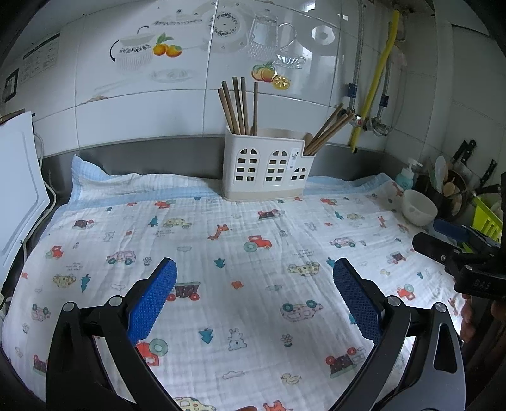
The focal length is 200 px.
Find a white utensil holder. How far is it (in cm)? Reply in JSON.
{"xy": [266, 166], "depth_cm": 37.6}
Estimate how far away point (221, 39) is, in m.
0.30
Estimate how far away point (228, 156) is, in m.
0.36
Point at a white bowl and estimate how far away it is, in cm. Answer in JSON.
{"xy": [413, 207], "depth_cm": 38.9}
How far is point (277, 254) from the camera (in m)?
0.29
